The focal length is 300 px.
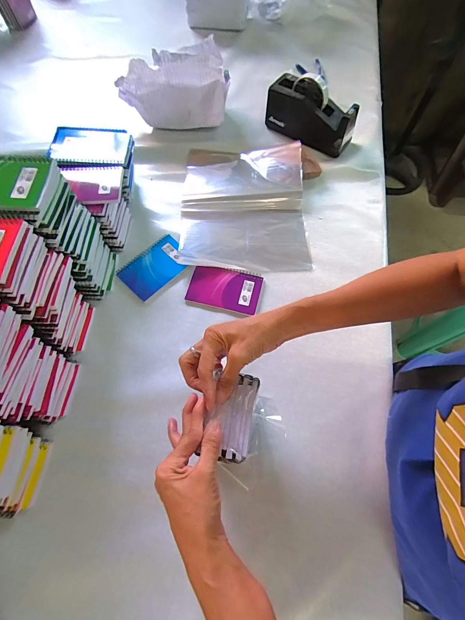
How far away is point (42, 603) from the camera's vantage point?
15.12 inches

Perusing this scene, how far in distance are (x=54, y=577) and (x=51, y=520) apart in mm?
64

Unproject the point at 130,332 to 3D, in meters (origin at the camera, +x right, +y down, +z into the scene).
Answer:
(-0.181, 0.040, 0.537)

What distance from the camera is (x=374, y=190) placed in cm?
67.3

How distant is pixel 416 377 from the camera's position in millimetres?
399

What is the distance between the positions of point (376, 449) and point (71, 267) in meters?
0.538

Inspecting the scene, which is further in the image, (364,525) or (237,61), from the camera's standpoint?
(237,61)

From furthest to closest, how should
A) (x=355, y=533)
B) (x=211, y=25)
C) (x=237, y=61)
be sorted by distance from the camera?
(x=211, y=25), (x=237, y=61), (x=355, y=533)

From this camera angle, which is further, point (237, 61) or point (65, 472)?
point (237, 61)

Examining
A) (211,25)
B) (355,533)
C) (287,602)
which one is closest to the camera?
(287,602)

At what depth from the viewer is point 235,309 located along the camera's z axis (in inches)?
21.77

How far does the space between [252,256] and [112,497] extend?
0.460 meters

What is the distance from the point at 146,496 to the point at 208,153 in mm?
691

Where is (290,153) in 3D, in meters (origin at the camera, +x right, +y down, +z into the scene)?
(0.131, -0.353, 0.679)

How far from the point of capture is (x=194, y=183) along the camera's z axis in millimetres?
670

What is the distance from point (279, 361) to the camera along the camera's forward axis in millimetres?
513

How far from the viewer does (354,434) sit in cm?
47.3

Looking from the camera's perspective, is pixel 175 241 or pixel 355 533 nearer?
pixel 355 533

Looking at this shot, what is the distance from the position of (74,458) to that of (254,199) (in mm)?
576

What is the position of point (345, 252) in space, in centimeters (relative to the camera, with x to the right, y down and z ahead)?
(22.9, -11.7, 61.3)

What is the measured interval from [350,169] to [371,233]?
0.611 feet

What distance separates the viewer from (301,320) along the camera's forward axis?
353 mm

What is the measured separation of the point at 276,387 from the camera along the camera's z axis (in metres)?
0.500
